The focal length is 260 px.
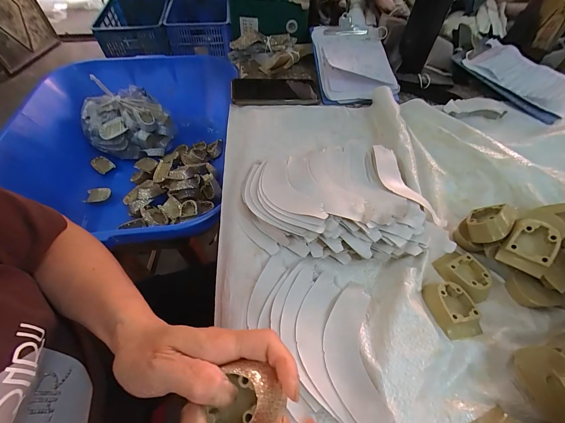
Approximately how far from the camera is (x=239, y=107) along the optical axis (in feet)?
1.542

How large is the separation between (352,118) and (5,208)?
0.467 m

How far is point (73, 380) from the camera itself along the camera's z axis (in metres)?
0.228

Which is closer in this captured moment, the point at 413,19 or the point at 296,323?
the point at 296,323

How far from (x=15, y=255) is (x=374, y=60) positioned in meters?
0.632

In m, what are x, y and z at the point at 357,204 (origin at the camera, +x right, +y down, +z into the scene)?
(0.085, -0.008, 0.294)

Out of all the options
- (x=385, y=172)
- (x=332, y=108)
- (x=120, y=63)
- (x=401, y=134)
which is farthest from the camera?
(x=120, y=63)

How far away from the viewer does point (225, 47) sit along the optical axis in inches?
61.22

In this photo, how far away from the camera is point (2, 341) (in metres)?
0.176

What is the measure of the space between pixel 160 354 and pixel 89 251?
165 millimetres

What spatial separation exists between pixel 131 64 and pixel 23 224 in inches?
28.45

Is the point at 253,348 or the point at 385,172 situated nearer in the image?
the point at 253,348

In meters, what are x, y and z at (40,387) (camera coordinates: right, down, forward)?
(-0.195, 0.141, 0.210)

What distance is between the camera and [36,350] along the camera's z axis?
0.640ft

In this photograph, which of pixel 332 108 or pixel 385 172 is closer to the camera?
pixel 385 172

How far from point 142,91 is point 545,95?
0.930 meters

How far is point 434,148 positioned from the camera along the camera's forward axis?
414 millimetres

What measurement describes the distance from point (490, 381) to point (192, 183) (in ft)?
1.885

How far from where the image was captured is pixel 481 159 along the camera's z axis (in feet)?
1.224

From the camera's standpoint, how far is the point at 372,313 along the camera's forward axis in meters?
0.263

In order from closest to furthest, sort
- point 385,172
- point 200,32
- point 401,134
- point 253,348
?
point 253,348 → point 385,172 → point 401,134 → point 200,32

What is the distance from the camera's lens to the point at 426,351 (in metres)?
0.235

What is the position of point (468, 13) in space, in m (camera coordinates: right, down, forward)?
(0.454, -0.484, 0.635)
